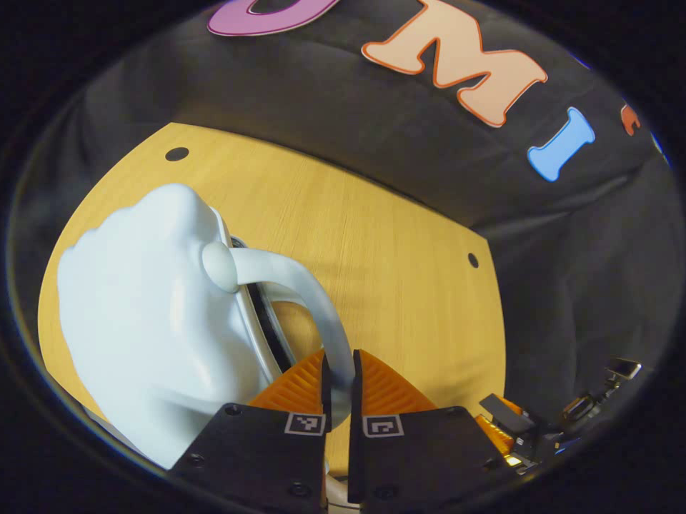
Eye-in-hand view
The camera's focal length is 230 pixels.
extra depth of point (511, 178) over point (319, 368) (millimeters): 363
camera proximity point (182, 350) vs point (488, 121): point (182, 350)
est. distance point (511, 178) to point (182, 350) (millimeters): 743
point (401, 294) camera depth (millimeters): 445
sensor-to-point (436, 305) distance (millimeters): 477
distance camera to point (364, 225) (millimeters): 493
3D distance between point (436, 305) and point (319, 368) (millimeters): 433
